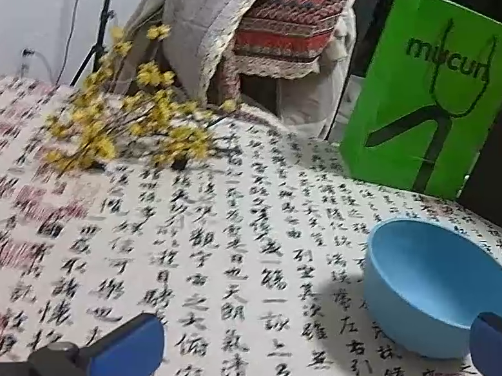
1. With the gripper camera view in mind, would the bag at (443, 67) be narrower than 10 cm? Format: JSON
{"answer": false}
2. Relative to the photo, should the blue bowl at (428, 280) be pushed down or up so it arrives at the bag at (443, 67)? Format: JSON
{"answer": "up"}
